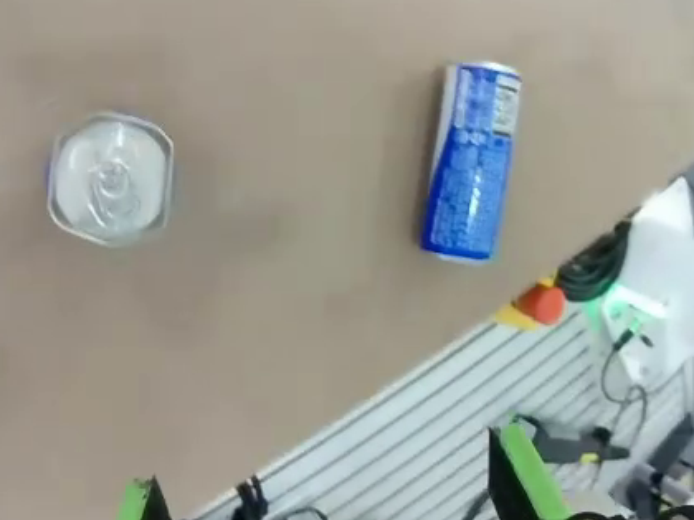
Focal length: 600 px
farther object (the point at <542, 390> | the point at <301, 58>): the point at <542, 390>
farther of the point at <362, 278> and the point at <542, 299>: the point at <542, 299>
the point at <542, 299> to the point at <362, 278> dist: 8.3 inches
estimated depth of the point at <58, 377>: 13.6 inches
